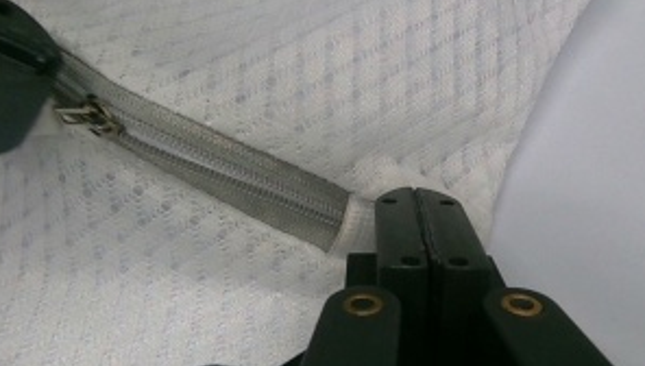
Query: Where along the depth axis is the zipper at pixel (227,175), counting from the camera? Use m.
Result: 0.108 metres
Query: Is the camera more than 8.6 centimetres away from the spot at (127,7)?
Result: yes
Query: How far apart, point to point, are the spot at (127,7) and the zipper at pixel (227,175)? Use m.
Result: 0.060 metres
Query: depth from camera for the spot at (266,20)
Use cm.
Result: 12.5 centimetres
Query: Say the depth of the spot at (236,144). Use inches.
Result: 4.3 inches
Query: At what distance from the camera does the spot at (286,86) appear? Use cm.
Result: 11.3 centimetres
